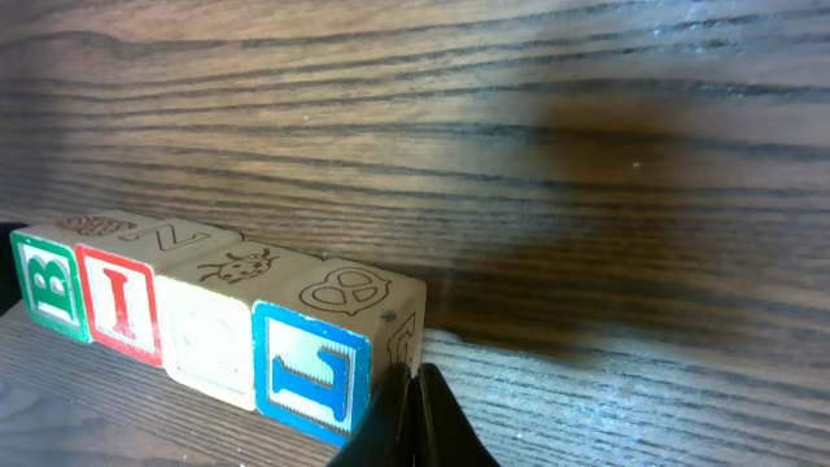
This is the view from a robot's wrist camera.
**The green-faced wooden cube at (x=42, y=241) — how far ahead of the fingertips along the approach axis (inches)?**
1.3 in

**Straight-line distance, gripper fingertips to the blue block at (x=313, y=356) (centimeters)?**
2.3 cm

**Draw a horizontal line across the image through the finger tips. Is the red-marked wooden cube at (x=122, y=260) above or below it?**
above

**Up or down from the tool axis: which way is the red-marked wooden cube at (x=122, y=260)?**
up

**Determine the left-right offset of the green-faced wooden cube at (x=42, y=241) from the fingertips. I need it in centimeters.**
10.3 cm left

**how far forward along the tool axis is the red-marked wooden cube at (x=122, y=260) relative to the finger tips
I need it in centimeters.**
2.0 cm

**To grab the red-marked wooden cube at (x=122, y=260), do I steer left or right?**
left

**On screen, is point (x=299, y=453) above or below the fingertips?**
below

